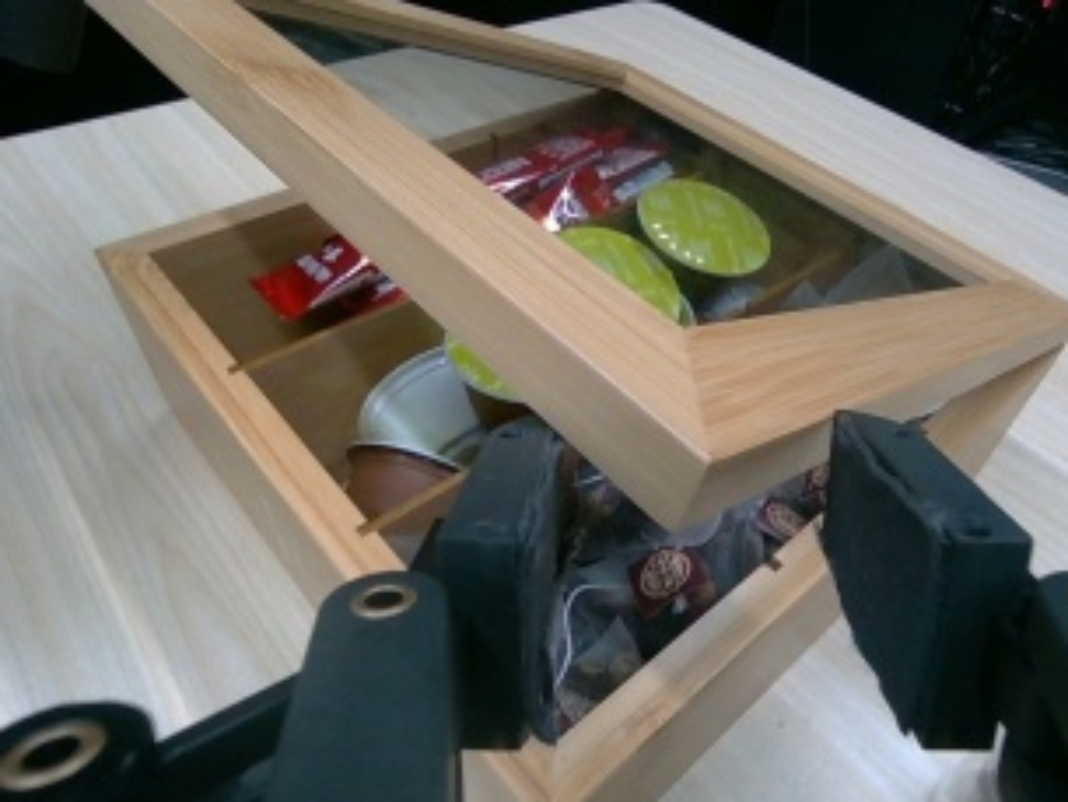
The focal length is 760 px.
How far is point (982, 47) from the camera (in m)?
1.766
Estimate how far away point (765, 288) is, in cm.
27.4
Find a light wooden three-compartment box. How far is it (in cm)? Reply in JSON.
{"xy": [695, 408], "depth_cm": 9.7}
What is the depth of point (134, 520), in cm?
26.1
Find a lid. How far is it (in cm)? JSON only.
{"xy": [551, 148], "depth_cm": 29.6}
